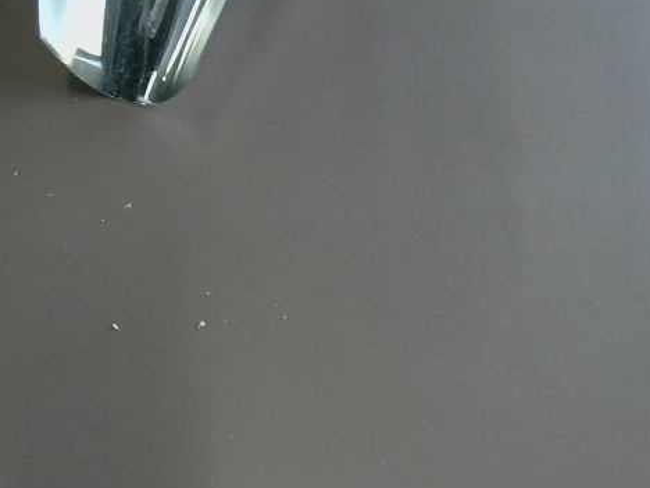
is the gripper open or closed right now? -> Can't tell, there's no pair of jaws in view to judge from.
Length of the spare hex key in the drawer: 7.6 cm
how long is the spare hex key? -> 7.6 cm
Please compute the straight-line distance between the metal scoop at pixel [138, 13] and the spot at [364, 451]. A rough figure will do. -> 22 centimeters
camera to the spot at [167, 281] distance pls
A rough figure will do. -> 29 centimeters
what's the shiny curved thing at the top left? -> rounded metal tip, like a scoop
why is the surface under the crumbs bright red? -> The surface isn't red, it's a plain dark grey.
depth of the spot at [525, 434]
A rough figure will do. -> 29 centimeters
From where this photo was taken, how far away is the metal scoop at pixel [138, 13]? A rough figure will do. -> 27 centimeters
